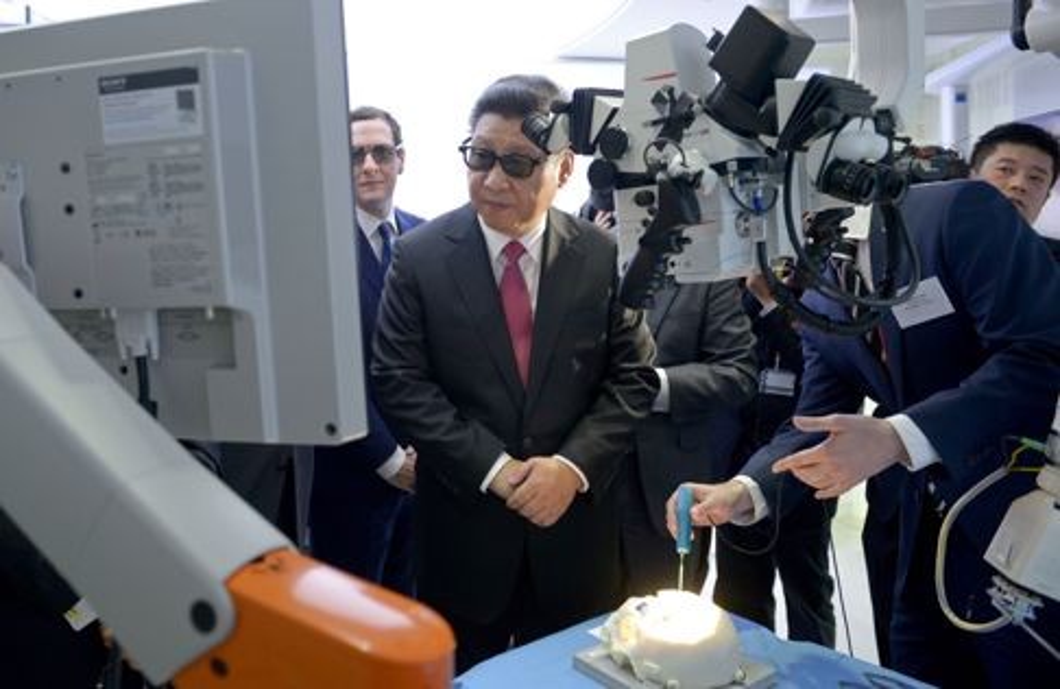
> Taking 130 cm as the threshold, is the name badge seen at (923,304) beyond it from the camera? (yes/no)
Yes.
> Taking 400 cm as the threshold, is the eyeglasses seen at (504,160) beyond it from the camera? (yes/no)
No.
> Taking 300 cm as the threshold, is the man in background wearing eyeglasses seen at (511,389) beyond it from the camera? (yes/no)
No.
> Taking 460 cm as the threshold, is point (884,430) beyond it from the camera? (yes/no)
No.
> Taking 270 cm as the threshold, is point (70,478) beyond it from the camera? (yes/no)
No.
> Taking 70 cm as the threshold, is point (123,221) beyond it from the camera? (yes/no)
Yes.
